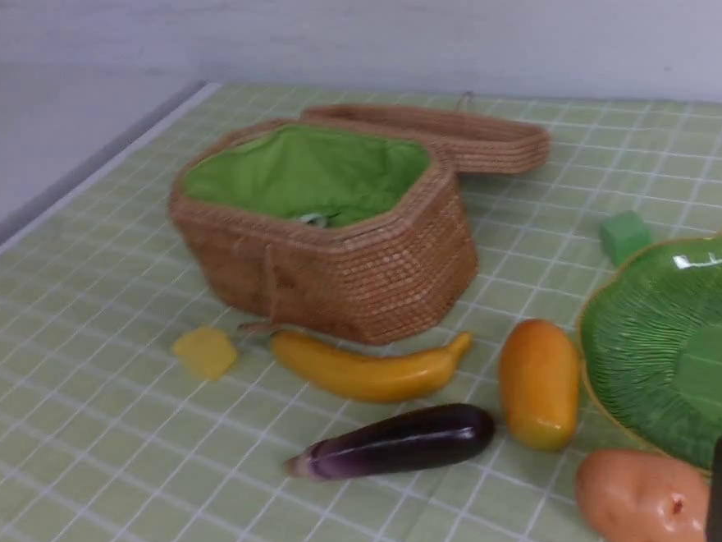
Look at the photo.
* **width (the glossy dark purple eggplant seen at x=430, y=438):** 1.5 in.
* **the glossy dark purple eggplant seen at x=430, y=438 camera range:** 20.8 in.
